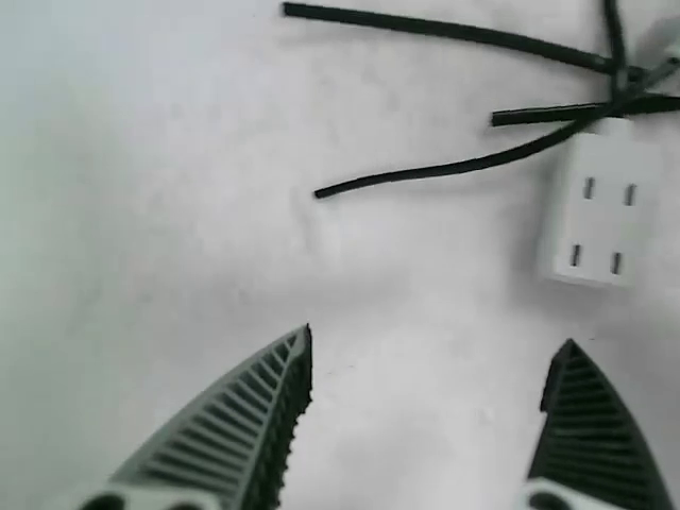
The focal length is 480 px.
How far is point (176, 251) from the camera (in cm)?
19.5
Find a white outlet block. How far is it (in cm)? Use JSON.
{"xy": [608, 175], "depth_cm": 16.8}
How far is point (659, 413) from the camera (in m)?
0.17
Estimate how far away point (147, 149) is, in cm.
19.6
